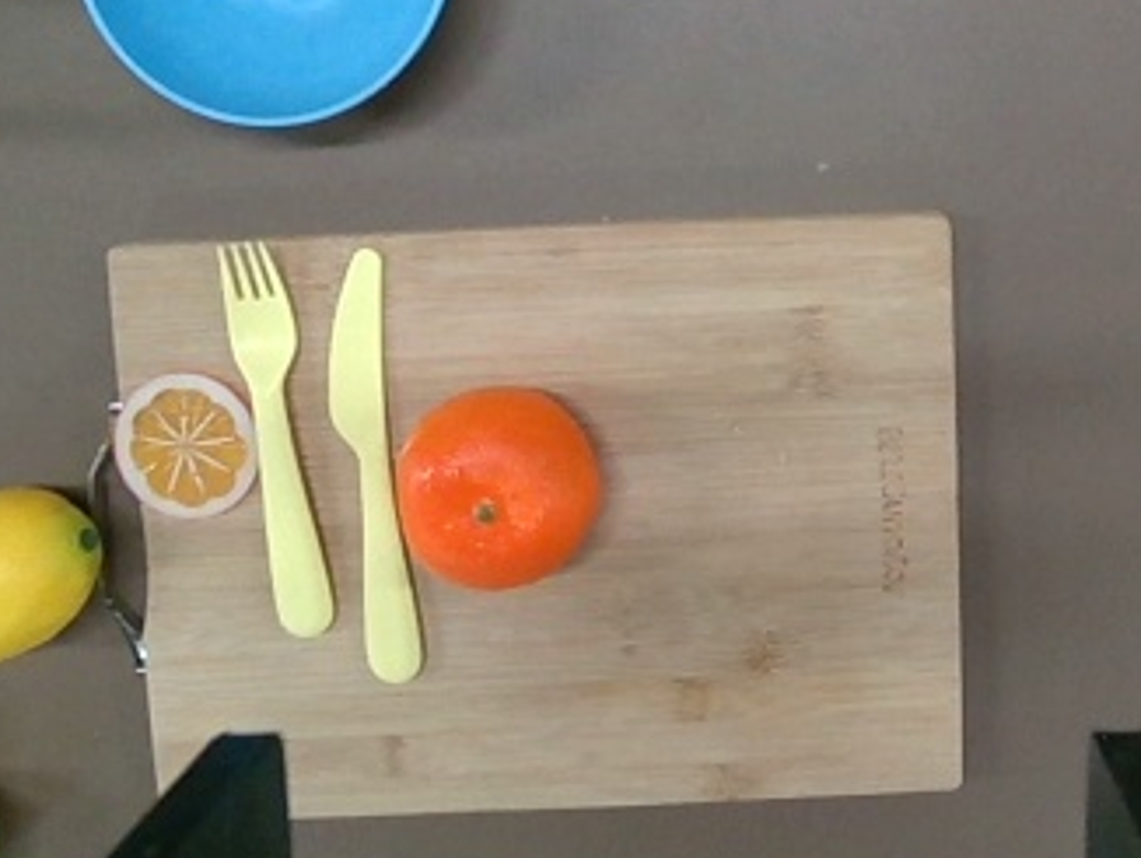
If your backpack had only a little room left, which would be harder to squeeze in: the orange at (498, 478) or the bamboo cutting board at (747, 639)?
the bamboo cutting board
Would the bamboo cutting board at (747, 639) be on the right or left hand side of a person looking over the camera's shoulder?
right
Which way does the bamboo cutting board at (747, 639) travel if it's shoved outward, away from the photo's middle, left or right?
right
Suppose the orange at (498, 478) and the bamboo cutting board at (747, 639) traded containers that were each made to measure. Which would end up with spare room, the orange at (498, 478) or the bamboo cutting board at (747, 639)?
the orange
